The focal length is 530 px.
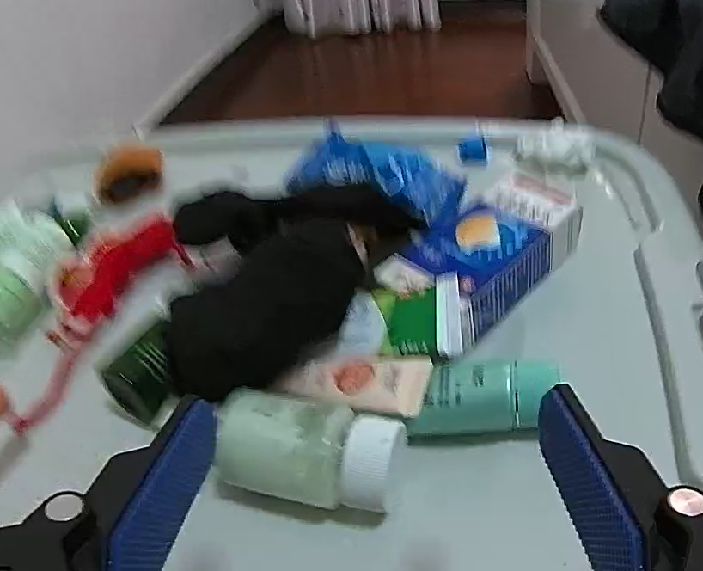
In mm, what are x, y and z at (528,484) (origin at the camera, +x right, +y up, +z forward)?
(72, -82, 197)

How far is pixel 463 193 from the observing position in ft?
1.093

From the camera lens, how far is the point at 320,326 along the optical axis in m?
0.215

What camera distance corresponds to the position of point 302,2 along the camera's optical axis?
1.732 meters

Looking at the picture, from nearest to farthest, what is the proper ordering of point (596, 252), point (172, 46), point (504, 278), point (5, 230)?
point (504, 278), point (596, 252), point (5, 230), point (172, 46)

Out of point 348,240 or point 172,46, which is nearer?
point 348,240

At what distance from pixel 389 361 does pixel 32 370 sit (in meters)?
0.223

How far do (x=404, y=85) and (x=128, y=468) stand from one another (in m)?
1.479

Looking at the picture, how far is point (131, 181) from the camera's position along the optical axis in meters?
0.391

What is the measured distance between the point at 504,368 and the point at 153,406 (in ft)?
0.526

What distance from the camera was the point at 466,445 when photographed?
0.216 metres

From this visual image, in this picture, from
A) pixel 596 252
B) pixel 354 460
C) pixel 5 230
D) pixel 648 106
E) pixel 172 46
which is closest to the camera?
pixel 354 460

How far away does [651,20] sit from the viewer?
0.358 metres

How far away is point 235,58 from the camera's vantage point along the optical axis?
1599mm

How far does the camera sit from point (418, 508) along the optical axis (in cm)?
19.8

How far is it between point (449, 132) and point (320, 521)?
30.3cm

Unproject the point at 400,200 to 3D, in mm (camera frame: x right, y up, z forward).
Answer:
(26, 45, 281)

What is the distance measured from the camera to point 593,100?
2.424 feet

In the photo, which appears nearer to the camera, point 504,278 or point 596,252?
point 504,278

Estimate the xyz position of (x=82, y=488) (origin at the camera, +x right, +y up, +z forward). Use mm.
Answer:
(-131, -99, 219)

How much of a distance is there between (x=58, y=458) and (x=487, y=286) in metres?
0.234

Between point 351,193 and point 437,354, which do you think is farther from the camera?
point 351,193

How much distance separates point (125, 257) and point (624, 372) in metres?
0.302
